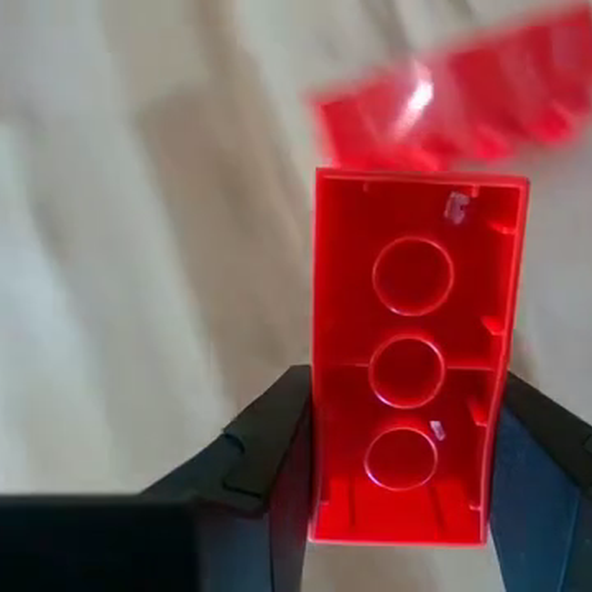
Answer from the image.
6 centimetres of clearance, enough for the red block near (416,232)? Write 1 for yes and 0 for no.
1

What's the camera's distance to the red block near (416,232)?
Its depth is about 82 millimetres.

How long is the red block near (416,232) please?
Probably 61 millimetres.

